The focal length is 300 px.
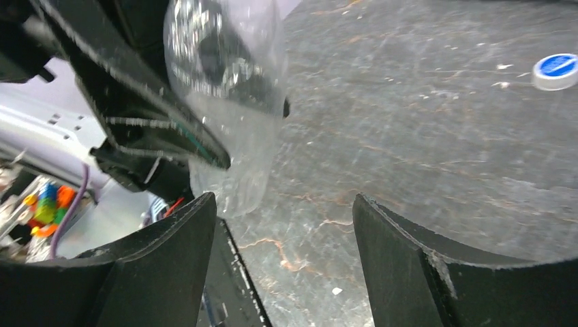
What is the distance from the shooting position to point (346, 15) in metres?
0.523

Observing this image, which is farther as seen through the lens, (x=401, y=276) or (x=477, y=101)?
(x=477, y=101)

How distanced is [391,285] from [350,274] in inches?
7.59

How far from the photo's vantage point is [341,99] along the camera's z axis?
0.410m

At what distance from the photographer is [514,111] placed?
0.873ft

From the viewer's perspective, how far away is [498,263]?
62mm

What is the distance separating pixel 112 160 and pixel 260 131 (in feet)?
1.044

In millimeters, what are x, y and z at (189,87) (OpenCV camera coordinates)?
(-48, -38, 144)

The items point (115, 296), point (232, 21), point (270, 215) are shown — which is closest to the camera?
point (115, 296)

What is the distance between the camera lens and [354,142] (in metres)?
0.355

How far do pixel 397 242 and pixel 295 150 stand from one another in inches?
12.78

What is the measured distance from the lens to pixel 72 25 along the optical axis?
5.34 inches

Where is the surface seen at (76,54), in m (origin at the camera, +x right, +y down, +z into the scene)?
(-0.107, -0.056, 0.149)

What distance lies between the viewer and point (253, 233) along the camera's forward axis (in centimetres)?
37.1

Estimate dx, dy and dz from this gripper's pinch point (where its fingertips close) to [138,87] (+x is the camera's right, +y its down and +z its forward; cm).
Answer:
(-7.5, -5.6, 0.0)

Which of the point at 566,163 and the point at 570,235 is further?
the point at 566,163

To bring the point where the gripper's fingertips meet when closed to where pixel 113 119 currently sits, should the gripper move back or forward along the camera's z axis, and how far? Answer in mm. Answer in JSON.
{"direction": "forward", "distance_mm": 25}

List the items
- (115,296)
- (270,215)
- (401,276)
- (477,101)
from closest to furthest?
(115,296)
(401,276)
(477,101)
(270,215)

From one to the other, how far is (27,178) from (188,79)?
1444mm

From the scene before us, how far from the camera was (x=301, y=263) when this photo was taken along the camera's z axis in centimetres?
31.0

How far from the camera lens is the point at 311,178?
36.4cm

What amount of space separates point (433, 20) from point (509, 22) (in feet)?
0.306

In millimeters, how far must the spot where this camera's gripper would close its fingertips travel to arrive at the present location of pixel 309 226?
189

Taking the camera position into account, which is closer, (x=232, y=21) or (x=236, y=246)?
(x=232, y=21)

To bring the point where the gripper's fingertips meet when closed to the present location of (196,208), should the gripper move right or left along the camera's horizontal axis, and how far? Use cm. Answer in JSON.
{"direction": "left", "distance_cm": 3.4}

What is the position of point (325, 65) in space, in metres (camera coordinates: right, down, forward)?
(0.061, -0.160, 0.476)

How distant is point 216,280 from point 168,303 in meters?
0.299
